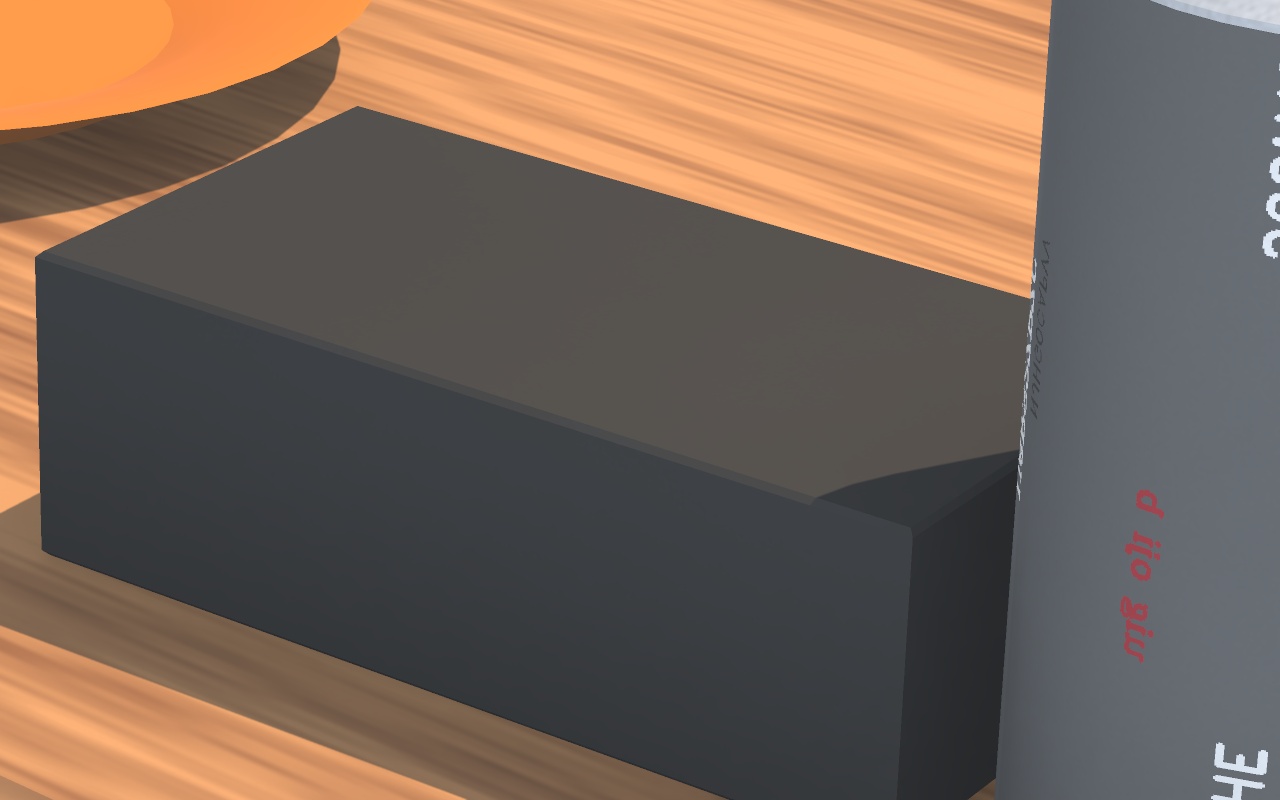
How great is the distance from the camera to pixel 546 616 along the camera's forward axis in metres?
0.590

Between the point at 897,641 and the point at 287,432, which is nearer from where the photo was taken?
the point at 897,641

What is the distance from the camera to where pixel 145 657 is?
24.13 inches

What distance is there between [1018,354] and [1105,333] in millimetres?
77

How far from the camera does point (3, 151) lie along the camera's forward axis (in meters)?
0.769

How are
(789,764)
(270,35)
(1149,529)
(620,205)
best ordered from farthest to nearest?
1. (270,35)
2. (620,205)
3. (789,764)
4. (1149,529)

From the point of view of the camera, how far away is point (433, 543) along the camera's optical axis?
1.958ft

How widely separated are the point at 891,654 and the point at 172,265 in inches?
4.57

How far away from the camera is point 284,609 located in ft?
2.020

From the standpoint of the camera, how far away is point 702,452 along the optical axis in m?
0.571

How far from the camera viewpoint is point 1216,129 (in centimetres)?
50.4

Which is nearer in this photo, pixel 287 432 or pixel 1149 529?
pixel 1149 529

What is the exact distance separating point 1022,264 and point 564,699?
0.172 meters

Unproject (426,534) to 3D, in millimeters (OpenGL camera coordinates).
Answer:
(-27, -17, -597)

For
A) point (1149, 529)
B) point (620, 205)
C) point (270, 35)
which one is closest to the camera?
point (1149, 529)

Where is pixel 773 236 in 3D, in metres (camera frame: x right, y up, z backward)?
(0.018, 0.022, -0.632)

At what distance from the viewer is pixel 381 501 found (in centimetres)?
59.9

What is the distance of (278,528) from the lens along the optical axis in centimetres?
61.1

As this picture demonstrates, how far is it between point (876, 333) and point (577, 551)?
51mm

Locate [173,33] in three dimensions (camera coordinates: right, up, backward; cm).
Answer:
(-7.9, 6.2, -80.9)

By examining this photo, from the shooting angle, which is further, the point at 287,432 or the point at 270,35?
the point at 270,35

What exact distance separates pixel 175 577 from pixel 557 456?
0.070 metres

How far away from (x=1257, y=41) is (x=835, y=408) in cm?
10.2
